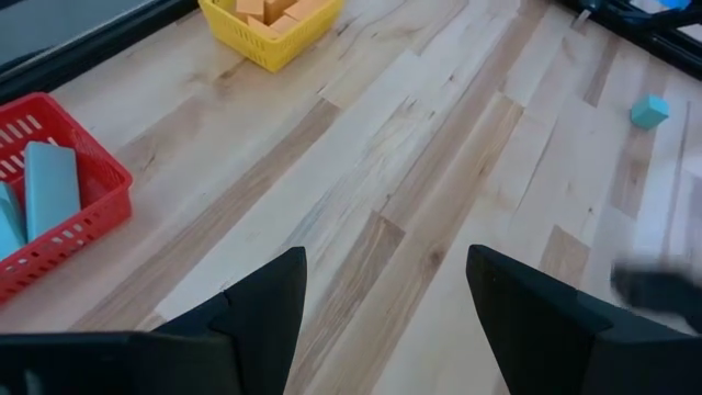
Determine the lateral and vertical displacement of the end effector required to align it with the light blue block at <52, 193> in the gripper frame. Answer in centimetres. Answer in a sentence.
To line the gripper up with the light blue block at <52, 193> in its own frame, it should move 24.5 centimetres to the left and 3.2 centimetres down.
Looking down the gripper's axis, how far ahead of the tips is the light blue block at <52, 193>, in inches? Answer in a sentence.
Only counting the approach direction, the light blue block at <52, 193> is forward of the fingertip plane by 6.3 inches.
